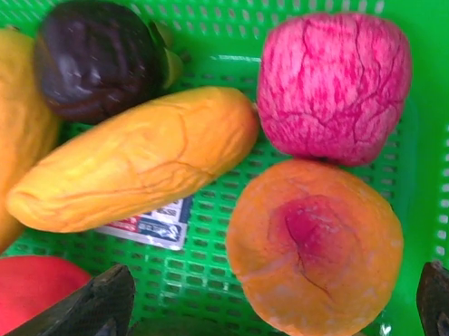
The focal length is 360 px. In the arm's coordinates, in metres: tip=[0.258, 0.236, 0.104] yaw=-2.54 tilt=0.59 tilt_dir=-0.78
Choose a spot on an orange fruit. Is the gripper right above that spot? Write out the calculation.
Orange fruit: at (315, 249)
Going straight down, the gripper lands at: (285, 266)
Offset right in the picture ~ 0.010 m
Offset up in the picture ~ 0.006 m
Picture right, in the arm's axes = (cos(yaw), sin(yaw)) = (cos(-2.54), sin(-2.54)) = (-0.824, -0.566)
Picture up, in the arm's axes = (-sin(yaw), cos(yaw)) = (0.566, -0.824)
Move = offset right * picture right + offset up * picture up = 0.010 * (-0.824, -0.566) + 0.006 * (0.566, -0.824) = (-0.005, -0.011) m
Goal = tip + move = (0.258, 0.236) + (-0.005, -0.011) = (0.253, 0.225) m
Distance to move = sqrt((-0.005)**2 + (-0.011)**2) = 0.012 m
Lined up (within 0.02 m)? 0.012 < 0.02, so yes
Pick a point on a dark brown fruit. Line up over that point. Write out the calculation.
Dark brown fruit: at (97, 54)
Going straight down, the gripper lands at: (285, 266)
Offset right in the picture ~ -0.084 m
Offset up in the picture ~ 0.087 m
Picture right, in the arm's axes = (cos(yaw), sin(yaw)) = (cos(-2.54), sin(-2.54)) = (-0.824, -0.566)
Picture up, in the arm's axes = (-sin(yaw), cos(yaw)) = (0.566, -0.824)
Move = offset right * picture right + offset up * picture up = -0.084 * (-0.824, -0.566) + 0.087 * (0.566, -0.824) = (0.118, -0.024) m
Goal = tip + move = (0.258, 0.236) + (0.118, -0.024) = (0.376, 0.212) m
Distance to move = sqrt(0.118**2 + (-0.024)**2) = 0.120 m
Lined up to begin with (within 0.02 m)? 0.120 >= 0.02, so no
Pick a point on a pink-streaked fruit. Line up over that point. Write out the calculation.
Pink-streaked fruit: at (333, 86)
Going straight down, the gripper lands at: (285, 266)
Offset right in the picture ~ 0.018 m
Offset up in the picture ~ 0.065 m
Picture right, in the arm's axes = (cos(yaw), sin(yaw)) = (cos(-2.54), sin(-2.54)) = (-0.824, -0.566)
Picture up, in the arm's axes = (-sin(yaw), cos(yaw)) = (0.566, -0.824)
Move = offset right * picture right + offset up * picture up = 0.018 * (-0.824, -0.566) + 0.065 * (0.566, -0.824) = (0.022, -0.064) m
Goal = tip + move = (0.258, 0.236) + (0.022, -0.064) = (0.280, 0.172) m
Distance to move = sqrt(0.022**2 + (-0.064)**2) = 0.068 m
Lined up to begin with (within 0.02 m)? 0.068 >= 0.02, so no
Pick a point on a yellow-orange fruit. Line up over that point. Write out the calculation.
Yellow-orange fruit: at (133, 168)
Going straight down, the gripper lands at: (285, 266)
Offset right in the picture ~ -0.067 m
Offset up in the picture ~ 0.036 m
Picture right, in the arm's axes = (cos(yaw), sin(yaw)) = (cos(-2.54), sin(-2.54)) = (-0.824, -0.566)
Picture up, in the arm's axes = (-sin(yaw), cos(yaw)) = (0.566, -0.824)
Move = offset right * picture right + offset up * picture up = -0.067 * (-0.824, -0.566) + 0.036 * (0.566, -0.824) = (0.076, 0.008) m
Goal = tip + move = (0.258, 0.236) + (0.076, 0.008) = (0.334, 0.244) m
Distance to move = sqrt(0.076**2 + 0.008**2) = 0.076 m
Lined up to begin with (within 0.02 m)? 0.076 >= 0.02, so no
